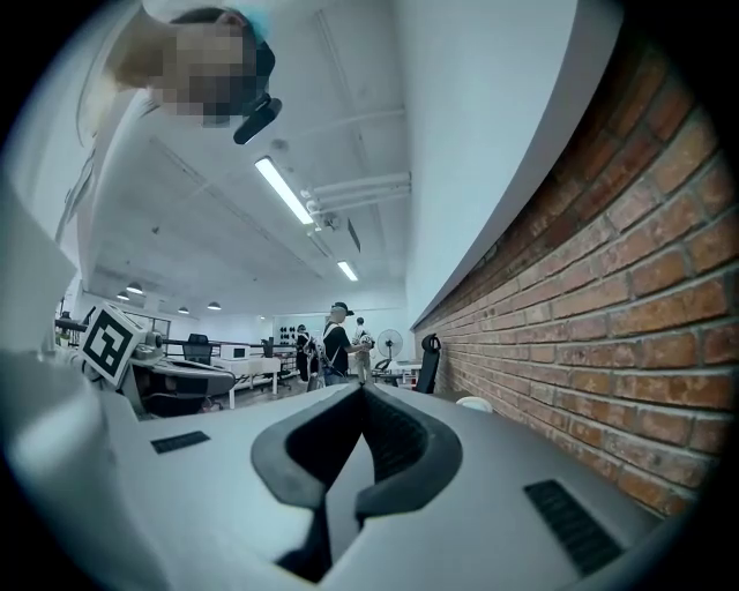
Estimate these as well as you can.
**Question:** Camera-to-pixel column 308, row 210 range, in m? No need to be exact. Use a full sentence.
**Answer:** From the viewpoint of this photo, pixel column 308, row 210 is 2.1 metres away.

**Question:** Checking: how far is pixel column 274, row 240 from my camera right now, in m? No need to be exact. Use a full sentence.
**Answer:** From the viewpoint of this photo, pixel column 274, row 240 is 3.6 metres away.

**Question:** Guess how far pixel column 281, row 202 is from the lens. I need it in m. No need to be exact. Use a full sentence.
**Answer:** Seen from the camera, pixel column 281, row 202 lies at a depth of 2.5 metres.

